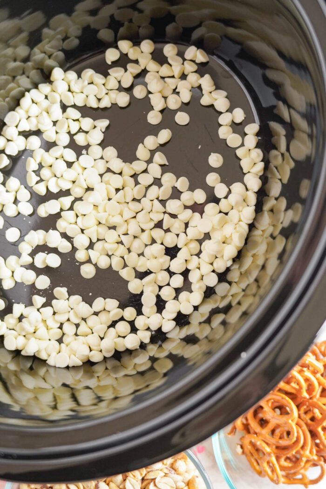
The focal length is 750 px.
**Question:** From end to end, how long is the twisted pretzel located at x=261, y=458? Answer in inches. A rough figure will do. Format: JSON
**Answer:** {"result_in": 2}

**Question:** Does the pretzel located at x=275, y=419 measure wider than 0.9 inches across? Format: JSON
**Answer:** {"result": true}

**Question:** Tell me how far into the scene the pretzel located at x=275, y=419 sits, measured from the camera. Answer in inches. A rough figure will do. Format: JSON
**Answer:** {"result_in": 22}

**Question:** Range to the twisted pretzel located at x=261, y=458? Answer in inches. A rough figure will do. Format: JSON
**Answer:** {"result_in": 22}

